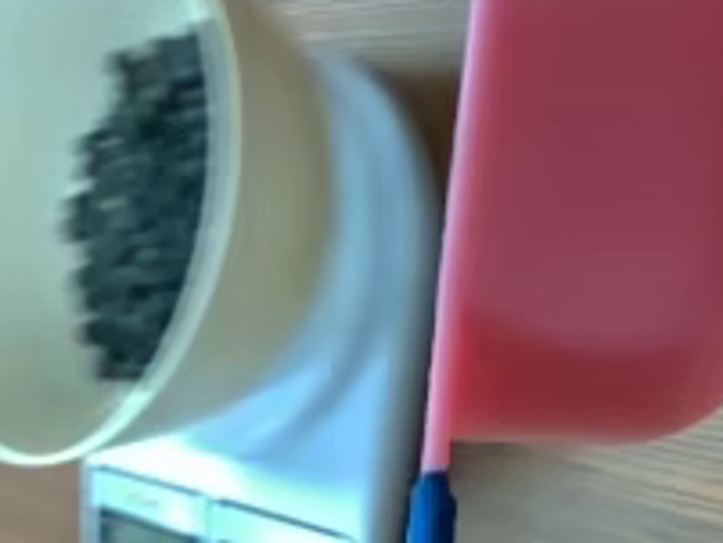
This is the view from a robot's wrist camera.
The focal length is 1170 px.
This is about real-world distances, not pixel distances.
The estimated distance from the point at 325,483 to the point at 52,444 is 8.6 centimetres.
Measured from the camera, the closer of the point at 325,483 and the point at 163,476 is the point at 325,483.
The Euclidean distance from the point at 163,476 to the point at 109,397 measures 4.3 centimetres.
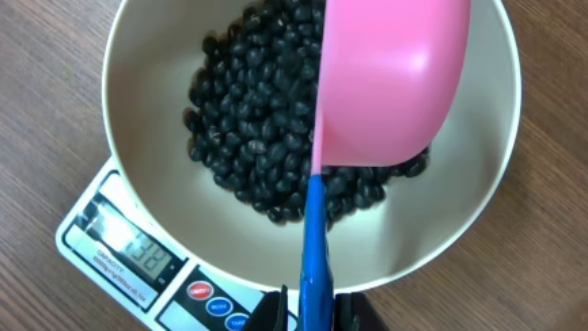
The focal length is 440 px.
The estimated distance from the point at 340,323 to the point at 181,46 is 17.4 centimetres.
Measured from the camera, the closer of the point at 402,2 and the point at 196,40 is the point at 402,2.
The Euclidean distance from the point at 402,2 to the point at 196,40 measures 14.5 centimetres.
